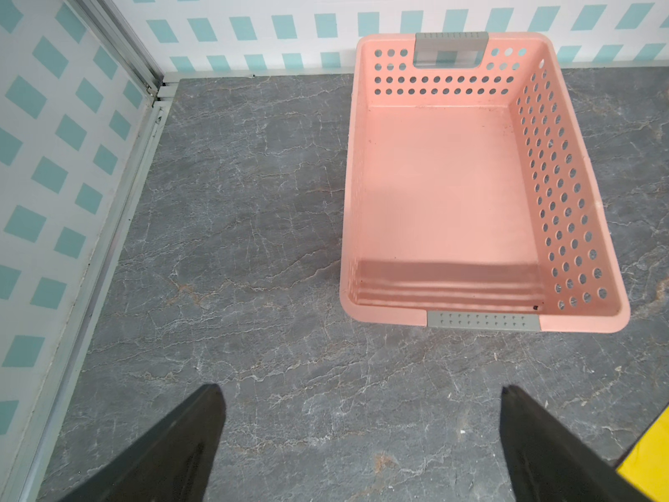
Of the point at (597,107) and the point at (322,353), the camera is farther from the point at (597,107).
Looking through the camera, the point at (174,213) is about 36 cm away.
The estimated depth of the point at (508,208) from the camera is 30 cm.
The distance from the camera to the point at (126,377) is 30 cm.
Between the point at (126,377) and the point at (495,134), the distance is 49 cm.
